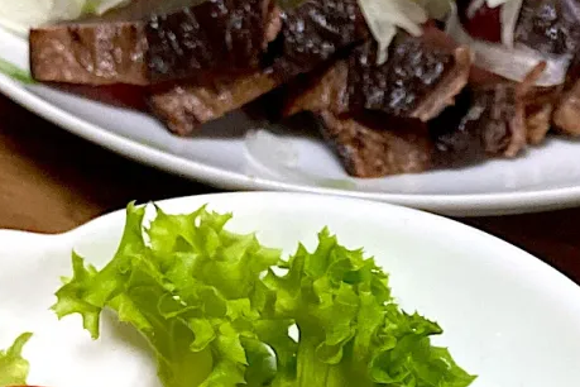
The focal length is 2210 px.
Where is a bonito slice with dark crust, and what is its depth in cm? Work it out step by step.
Location: (169, 29)
Endpoints: (30, 68), (273, 0)
Size in the image = sqrt((273 - 30)**2 + (68 - 0)**2) = 252 px
Physical size ~ 4.5 cm
Distance = focal length * physical size / size in the image = 2210 * 4.5 / 252 = 39.5 cm
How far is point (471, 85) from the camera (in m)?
0.394
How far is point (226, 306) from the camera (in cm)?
31.9
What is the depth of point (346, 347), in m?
0.313
